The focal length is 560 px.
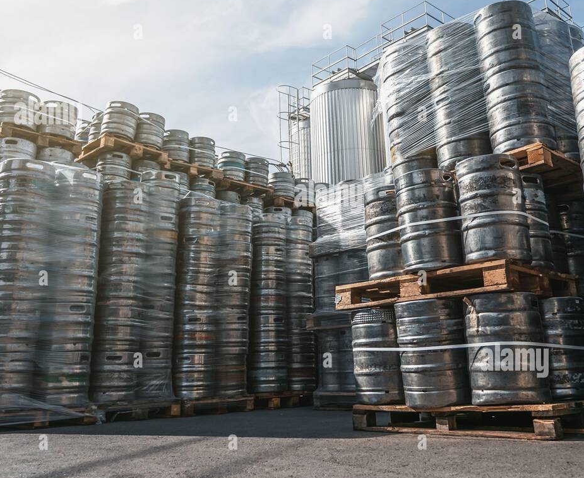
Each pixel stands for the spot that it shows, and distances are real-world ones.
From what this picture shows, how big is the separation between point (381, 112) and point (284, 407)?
4338mm

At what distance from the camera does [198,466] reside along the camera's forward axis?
3.37 metres

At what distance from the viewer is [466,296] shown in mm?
4387

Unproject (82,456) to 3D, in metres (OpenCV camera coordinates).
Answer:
(-1.38, 1.44, 3.84)

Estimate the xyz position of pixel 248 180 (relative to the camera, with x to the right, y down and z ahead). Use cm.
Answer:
(-76, -104, 995)

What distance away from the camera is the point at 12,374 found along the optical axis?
551 centimetres

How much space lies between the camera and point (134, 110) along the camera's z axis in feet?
27.3

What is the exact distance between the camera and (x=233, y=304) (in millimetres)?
7313

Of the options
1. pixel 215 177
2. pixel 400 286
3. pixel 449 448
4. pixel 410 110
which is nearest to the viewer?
pixel 449 448

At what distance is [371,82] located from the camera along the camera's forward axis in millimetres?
14113

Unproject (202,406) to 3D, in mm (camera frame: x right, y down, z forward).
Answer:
(-1082, 2046, 6998)

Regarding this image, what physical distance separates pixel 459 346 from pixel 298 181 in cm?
724

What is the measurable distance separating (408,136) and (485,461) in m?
3.75

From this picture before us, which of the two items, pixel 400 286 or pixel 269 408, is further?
pixel 269 408

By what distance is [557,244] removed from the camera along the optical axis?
5.21 meters

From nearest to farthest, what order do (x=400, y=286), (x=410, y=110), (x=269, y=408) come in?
(x=400, y=286), (x=410, y=110), (x=269, y=408)

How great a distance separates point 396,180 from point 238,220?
3019mm

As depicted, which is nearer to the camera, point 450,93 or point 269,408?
point 450,93

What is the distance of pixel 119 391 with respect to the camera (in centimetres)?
623

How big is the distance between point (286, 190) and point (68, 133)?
12.8 feet

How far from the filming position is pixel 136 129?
8.44 meters

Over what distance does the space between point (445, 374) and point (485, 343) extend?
0.43 metres

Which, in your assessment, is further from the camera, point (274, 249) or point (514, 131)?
point (274, 249)
